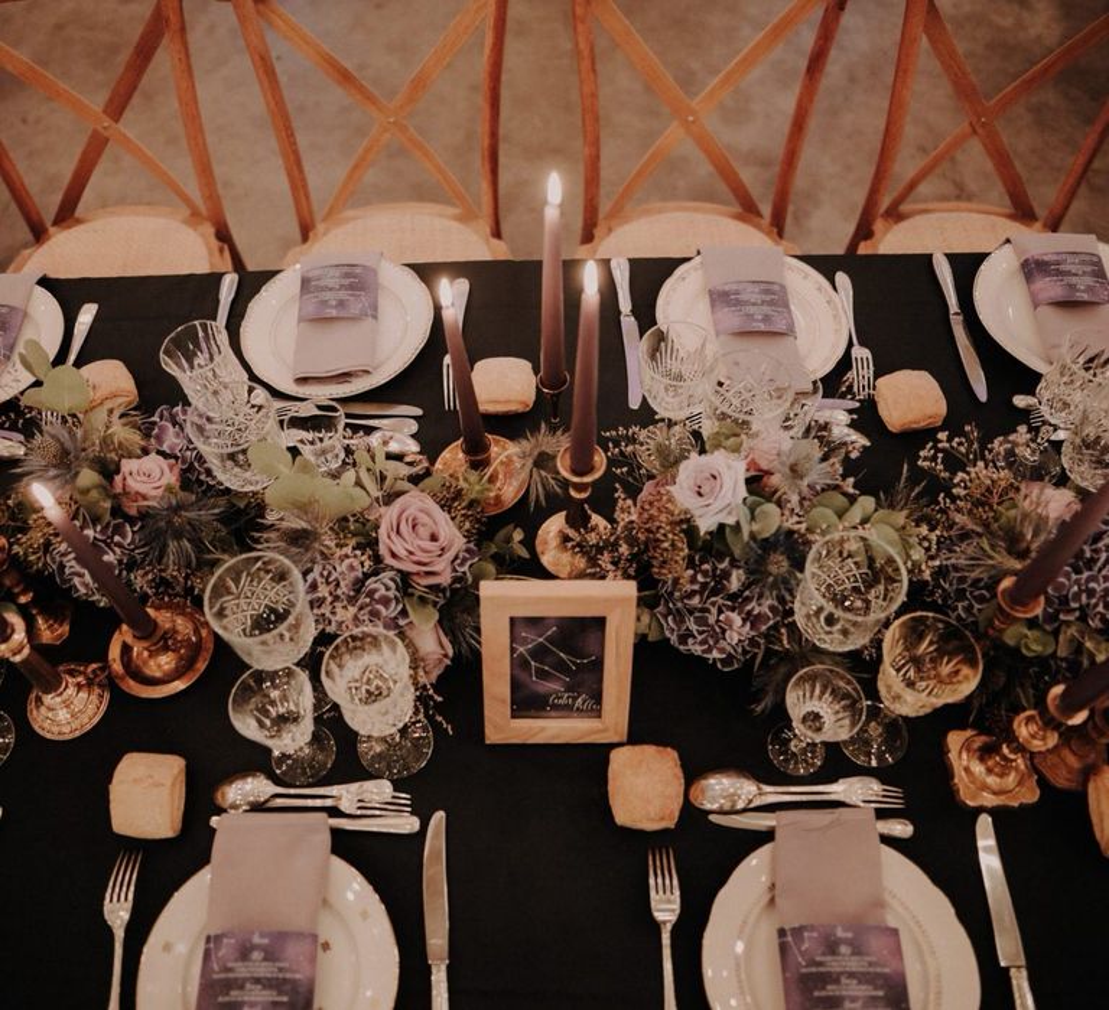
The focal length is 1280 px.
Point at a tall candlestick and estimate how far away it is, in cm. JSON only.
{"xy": [553, 293], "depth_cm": 124.6}
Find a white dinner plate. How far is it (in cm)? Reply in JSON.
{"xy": [387, 348], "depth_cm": 159.4}
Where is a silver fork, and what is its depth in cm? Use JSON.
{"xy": [120, 912], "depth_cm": 123.1}
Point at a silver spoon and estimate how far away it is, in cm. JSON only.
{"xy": [266, 789], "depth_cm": 128.4}
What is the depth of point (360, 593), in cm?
124.1
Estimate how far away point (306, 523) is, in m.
1.271
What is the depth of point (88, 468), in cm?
133.4
